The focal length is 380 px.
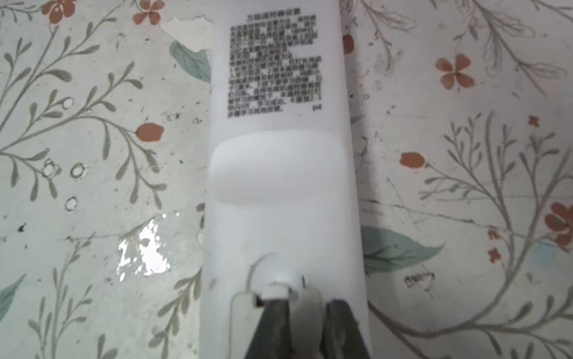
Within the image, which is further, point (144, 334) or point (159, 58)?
point (159, 58)

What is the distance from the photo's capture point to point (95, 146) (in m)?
0.155

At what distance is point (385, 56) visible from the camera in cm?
14.0

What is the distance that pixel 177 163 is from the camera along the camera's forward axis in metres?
0.148

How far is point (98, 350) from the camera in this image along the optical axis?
0.459ft

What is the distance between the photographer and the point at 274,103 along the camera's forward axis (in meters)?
0.123

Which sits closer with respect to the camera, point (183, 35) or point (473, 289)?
point (473, 289)

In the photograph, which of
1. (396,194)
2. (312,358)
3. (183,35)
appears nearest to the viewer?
(312,358)

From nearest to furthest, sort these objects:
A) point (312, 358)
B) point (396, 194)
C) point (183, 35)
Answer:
point (312, 358) < point (396, 194) < point (183, 35)

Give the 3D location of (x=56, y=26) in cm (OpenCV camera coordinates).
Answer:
(-10.6, -6.6, 17.2)

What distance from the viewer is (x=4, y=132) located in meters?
0.165

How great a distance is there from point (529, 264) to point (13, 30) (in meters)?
0.228

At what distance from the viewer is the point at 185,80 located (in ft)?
0.506

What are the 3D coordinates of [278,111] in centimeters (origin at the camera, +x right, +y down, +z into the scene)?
(-0.3, -2.1, 12.3)

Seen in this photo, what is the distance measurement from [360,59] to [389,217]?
0.057 m

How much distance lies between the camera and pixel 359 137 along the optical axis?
0.137 m

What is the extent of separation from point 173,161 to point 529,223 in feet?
0.410

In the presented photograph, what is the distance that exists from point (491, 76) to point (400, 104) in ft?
0.114

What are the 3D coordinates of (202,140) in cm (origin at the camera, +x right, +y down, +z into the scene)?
(-3.2, -1.5, 14.8)

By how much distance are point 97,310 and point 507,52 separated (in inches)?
6.65

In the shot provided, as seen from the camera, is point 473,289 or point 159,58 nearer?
point 473,289

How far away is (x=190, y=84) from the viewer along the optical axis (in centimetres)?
15.3

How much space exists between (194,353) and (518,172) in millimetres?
119
